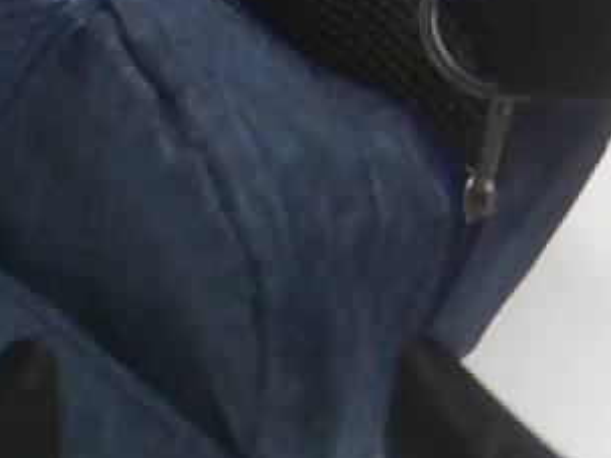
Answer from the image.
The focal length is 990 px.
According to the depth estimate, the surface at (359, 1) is 6.6 inches from the camera.
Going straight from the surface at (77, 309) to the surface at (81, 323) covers 0.1 inches.
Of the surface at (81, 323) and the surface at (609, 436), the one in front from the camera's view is the surface at (81, 323).
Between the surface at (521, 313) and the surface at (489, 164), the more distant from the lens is the surface at (521, 313).
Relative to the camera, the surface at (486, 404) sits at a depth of 4.1 inches.
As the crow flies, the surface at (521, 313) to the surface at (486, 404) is 10.7 inches.
